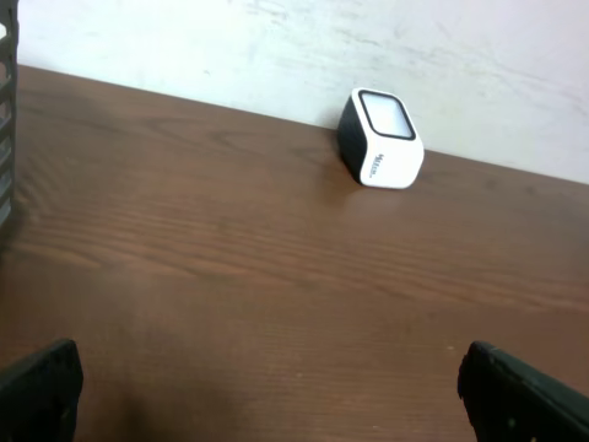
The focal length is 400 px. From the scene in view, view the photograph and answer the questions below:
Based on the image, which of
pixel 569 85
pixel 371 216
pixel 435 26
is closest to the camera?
pixel 371 216

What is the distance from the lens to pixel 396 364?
0.313 meters

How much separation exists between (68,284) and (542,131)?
755 millimetres

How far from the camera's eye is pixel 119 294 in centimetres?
28.0

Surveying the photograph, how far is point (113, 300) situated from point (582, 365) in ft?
1.361

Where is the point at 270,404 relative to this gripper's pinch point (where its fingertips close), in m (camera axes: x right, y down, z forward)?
(-0.008, 0.083, 0.158)

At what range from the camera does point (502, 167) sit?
73.2 centimetres

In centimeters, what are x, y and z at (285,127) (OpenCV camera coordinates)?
(-1.4, -13.8, 58.6)

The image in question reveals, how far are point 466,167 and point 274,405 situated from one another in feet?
1.842

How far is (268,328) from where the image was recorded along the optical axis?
29.9cm

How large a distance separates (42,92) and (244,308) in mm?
379

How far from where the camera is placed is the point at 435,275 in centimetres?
41.8

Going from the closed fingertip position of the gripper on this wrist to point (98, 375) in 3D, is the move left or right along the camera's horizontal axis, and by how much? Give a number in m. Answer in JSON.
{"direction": "left", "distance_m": 0.111}

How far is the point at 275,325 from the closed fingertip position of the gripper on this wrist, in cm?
21.4

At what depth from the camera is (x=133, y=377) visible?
0.237m

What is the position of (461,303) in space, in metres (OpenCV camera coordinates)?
(0.162, 0.080, 0.396)

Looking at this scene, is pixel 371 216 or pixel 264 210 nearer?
pixel 264 210

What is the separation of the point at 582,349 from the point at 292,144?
39.3 cm

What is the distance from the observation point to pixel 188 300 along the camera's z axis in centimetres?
29.5

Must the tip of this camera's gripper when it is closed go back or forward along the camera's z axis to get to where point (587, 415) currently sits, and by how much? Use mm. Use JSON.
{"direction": "back", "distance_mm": 32}

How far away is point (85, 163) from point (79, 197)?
5.5 cm

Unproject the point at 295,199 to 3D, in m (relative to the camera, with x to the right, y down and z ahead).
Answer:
(0.000, -0.024, 0.448)

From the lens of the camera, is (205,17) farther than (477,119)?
No

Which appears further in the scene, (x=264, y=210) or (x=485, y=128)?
(x=485, y=128)

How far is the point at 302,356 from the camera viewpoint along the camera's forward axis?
0.290 meters

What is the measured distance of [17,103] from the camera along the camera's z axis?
0.427 meters

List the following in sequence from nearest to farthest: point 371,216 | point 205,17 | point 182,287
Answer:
point 182,287 → point 371,216 → point 205,17
